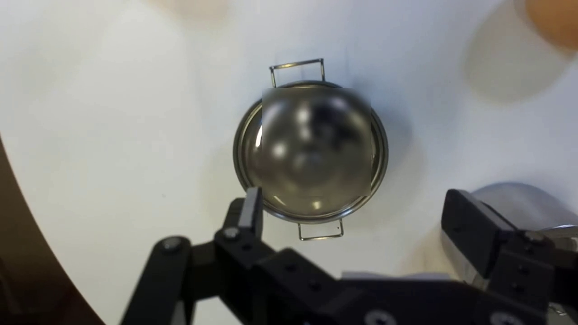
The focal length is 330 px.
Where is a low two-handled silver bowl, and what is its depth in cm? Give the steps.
Pixel: (309, 147)
Opposite edges: (256, 102), (370, 198)
Span in the image = √((370 − 256)² + (198 − 102)²) = 149 px
Physical span ≈ 9.6 cm
Distance = focal length × physical span ÷ span in the image = 330 × 9.6 ÷ 149 = 21.3 cm
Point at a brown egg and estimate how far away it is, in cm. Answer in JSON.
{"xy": [552, 14], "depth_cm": 17.3}
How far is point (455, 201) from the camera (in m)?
0.149
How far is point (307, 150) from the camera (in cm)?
19.4
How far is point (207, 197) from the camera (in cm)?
27.5
